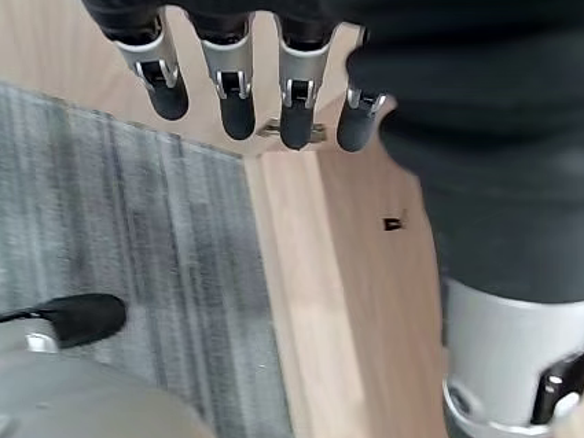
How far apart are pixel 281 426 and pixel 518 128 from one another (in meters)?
0.723

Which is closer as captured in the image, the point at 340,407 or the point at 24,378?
the point at 24,378

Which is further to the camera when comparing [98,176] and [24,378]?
[98,176]

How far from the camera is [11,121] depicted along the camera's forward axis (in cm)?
55.9

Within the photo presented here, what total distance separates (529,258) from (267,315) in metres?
0.669

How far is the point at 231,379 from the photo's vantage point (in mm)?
657

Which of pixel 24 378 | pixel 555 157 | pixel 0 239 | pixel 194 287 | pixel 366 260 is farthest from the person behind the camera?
pixel 366 260

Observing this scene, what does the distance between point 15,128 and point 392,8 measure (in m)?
0.637

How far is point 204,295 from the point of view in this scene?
0.658 m

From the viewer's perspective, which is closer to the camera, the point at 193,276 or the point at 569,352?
the point at 569,352

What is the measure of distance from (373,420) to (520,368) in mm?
706

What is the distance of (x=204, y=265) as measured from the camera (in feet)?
2.186

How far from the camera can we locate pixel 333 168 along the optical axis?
2.470 feet

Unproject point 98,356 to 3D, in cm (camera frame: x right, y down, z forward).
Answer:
(-26.4, 18.7, 56.2)

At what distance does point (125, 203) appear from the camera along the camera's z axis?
61.8 centimetres

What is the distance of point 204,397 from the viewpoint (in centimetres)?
62.9

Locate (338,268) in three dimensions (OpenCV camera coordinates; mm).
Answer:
(77, 84, 725)

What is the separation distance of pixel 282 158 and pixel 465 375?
0.639m

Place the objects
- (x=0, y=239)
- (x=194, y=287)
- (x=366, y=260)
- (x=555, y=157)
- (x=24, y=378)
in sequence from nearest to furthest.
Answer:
1. (x=555, y=157)
2. (x=24, y=378)
3. (x=0, y=239)
4. (x=194, y=287)
5. (x=366, y=260)

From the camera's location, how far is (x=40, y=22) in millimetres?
411

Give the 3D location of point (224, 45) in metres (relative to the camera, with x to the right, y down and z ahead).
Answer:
(-0.021, -0.053, 0.136)

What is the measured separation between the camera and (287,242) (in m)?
0.685

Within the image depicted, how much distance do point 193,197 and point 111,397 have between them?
0.530m
